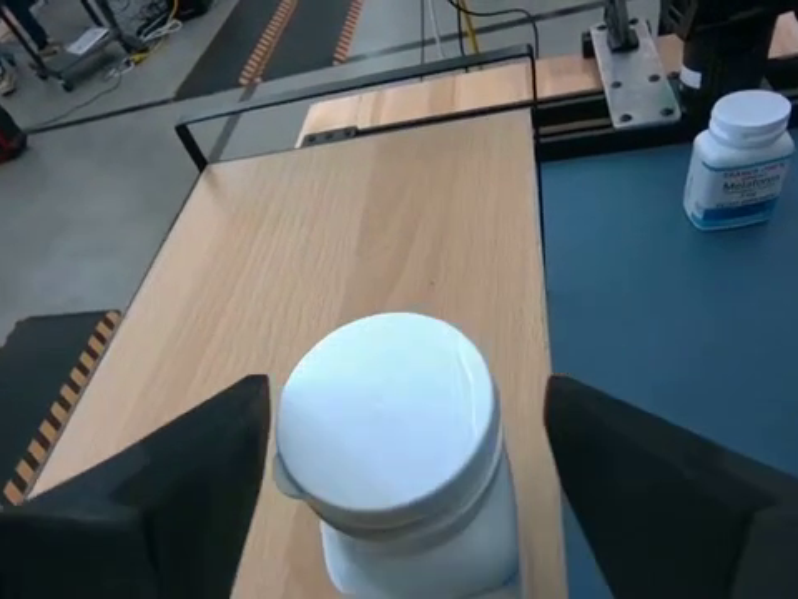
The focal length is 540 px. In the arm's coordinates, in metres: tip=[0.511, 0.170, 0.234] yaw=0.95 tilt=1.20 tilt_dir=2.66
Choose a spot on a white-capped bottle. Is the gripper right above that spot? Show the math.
White-capped bottle: pixel (389, 441)
Where the gripper would land: (471, 537)
Offset right in the picture ≈ -0.001 m
Offset up in the picture ≈ -0.018 m, after correcting for the viewing angle (in raw pixels, the point is above the landing spot)
Picture right, in the arm's axes = (cos(yaw), sin(yaw)) = (cos(0.95), sin(0.95)) = (0.582, 0.813)
Picture up, in the arm's axes = (-sin(yaw), cos(yaw)) = (-0.813, 0.582)
Move = offset right × picture right + offset up × picture up = -0.001 × (0.582, 0.813) + (-0.018) × (-0.813, 0.582) = (0.014, -0.011) m
Goal = tip + move = (0.511, 0.170) + (0.014, -0.011) = (0.525, 0.159) m
Distance to move = √(0.014² + (-0.011)²) = 0.018 m
Lined up (within 0.02 m)? 0.018 < 0.02, so yes
